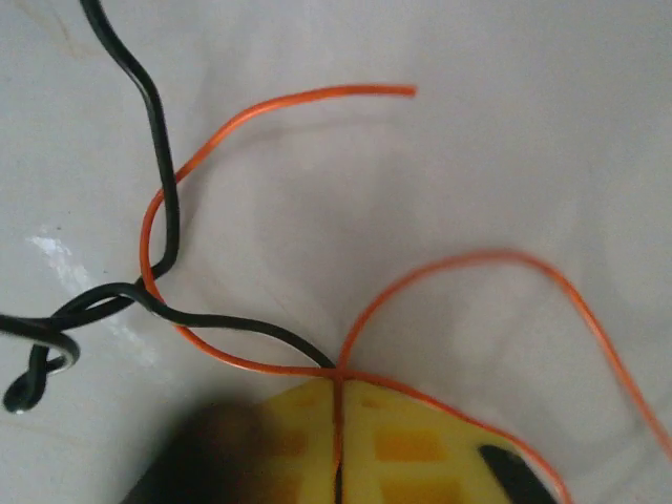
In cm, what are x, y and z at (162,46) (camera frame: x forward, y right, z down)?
(8.6, -3.6, -4.3)

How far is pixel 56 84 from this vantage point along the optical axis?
0.087 m

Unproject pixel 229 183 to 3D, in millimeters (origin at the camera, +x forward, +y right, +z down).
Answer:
(89, -23, -15)

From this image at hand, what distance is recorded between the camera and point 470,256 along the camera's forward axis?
90 mm

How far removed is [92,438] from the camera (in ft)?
0.317

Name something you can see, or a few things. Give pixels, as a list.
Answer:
- orange cable [266, 106]

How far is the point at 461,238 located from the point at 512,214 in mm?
12

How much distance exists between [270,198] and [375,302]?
3.2 cm

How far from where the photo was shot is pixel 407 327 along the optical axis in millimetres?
92

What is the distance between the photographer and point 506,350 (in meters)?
0.092

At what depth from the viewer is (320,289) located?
3.59 inches

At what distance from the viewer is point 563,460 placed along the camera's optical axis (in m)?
0.095

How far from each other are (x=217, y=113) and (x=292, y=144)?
0.017m

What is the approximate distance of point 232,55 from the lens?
8.6cm

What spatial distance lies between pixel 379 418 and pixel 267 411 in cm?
2.1
